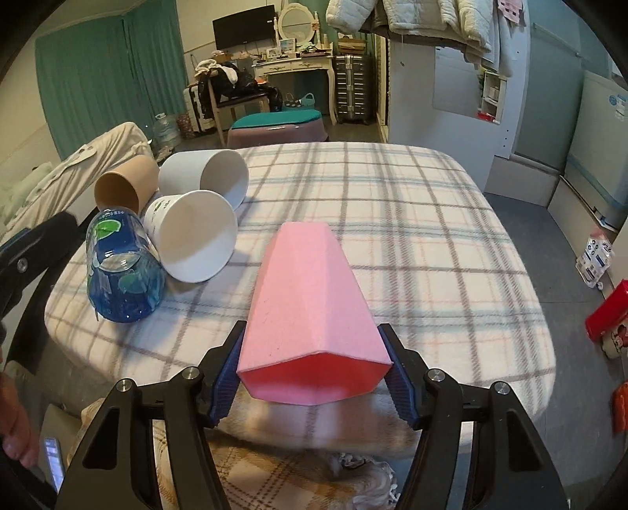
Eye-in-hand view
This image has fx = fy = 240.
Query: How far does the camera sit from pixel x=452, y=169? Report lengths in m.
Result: 0.289 m
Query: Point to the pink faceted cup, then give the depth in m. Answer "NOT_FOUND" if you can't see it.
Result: x=309, y=306, 0.091 m
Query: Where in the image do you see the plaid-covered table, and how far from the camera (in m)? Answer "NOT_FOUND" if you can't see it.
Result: x=412, y=219, 0.220 m
